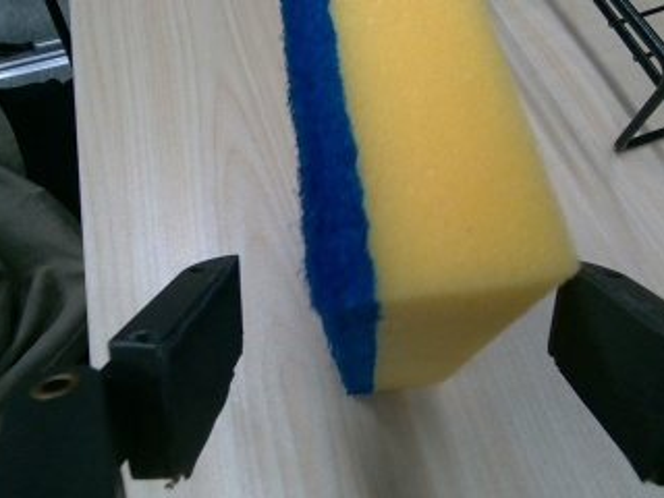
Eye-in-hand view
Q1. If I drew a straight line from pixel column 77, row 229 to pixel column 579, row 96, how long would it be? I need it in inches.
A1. It comes to 12 inches.

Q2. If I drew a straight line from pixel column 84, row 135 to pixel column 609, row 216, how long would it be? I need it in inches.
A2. It comes to 9 inches.

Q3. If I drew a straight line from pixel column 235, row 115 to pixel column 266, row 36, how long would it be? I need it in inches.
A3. It comes to 2 inches.

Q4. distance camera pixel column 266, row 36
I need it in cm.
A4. 23 centimeters, roughly.

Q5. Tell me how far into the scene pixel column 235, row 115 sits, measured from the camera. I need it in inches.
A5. The depth is 8 inches.

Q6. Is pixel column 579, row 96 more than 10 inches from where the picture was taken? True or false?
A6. False.

